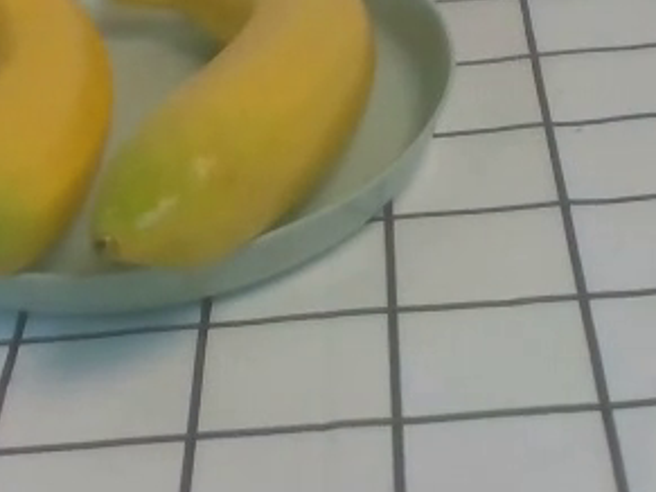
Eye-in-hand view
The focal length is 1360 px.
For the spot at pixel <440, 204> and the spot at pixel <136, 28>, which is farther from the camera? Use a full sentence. Between the spot at pixel <136, 28> and the spot at pixel <440, 204>, the one that lies farther from the camera is the spot at pixel <136, 28>.
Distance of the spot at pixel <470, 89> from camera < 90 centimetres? Yes.
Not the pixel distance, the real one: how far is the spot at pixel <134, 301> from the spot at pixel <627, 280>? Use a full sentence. The distance separating the spot at pixel <134, 301> and the spot at pixel <627, 280> is roughly 12.5 centimetres.
